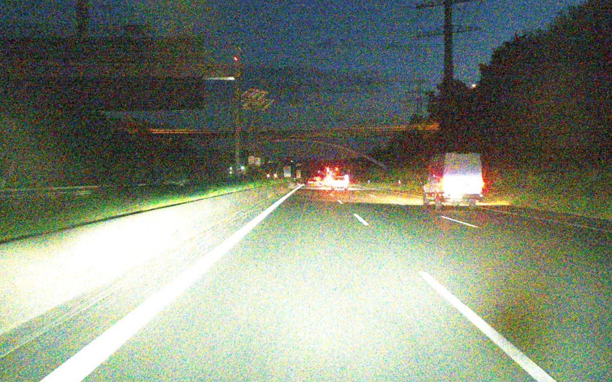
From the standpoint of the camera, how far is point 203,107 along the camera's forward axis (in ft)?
143

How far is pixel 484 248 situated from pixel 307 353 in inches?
394

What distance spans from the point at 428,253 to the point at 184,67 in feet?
99.1

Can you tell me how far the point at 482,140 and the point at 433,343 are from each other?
6795cm

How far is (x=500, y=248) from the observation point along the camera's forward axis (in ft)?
50.4

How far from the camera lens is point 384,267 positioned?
11.9 meters

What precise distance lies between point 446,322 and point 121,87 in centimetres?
3872

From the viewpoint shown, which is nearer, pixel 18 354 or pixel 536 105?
pixel 18 354

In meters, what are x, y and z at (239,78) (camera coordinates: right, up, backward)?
(-3.87, 6.31, -41.98)

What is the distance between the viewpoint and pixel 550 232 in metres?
19.9

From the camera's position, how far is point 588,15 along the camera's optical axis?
59159 millimetres

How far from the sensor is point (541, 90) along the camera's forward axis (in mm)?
65038

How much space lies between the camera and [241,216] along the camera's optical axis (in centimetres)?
2616

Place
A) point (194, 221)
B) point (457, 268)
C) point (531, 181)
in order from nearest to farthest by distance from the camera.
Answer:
point (457, 268) < point (194, 221) < point (531, 181)

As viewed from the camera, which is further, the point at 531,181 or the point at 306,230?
the point at 531,181

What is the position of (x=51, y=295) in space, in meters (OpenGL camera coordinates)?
(-2.85, -1.12, -8.16)

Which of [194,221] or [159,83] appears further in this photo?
[159,83]

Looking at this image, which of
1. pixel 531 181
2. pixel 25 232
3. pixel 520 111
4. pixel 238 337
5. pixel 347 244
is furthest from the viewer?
pixel 520 111

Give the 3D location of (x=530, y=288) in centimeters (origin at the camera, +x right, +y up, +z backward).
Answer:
(310, -129, -983)

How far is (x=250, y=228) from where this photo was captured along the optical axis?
795 inches

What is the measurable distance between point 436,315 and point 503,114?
2915 inches

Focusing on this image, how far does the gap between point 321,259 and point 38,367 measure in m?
7.74

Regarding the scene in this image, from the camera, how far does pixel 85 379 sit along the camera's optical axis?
5.37m
